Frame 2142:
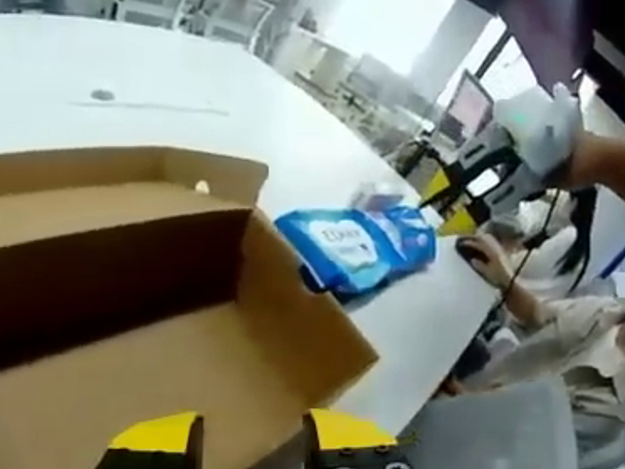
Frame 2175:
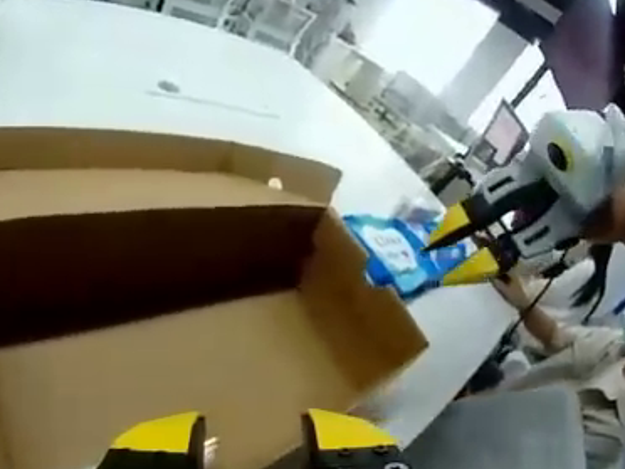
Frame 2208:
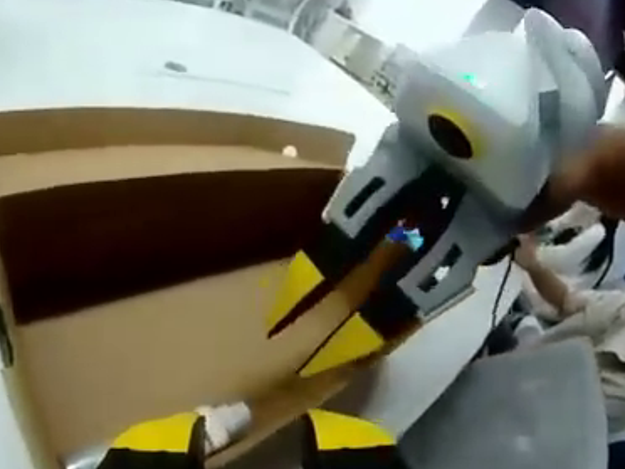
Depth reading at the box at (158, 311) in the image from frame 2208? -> ~23 cm
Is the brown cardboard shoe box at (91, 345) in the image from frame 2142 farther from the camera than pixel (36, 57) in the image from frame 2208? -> No
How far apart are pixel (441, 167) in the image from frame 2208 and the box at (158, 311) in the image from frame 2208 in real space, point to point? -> ~20 cm
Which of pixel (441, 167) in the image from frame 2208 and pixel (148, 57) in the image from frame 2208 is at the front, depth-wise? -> Pixel (441, 167) in the image from frame 2208
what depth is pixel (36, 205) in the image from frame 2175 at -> ~15 cm
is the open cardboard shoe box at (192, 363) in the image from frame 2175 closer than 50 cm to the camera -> Yes
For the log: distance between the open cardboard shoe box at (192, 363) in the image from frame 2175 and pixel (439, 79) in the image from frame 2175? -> ~511 cm
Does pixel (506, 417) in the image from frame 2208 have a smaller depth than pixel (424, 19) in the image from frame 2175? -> Yes
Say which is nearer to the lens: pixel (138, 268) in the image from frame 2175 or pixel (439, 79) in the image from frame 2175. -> Pixel (138, 268) in the image from frame 2175
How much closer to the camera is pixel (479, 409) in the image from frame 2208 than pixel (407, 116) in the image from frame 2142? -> 217 cm
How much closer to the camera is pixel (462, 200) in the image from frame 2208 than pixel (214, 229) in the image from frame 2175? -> 8 cm
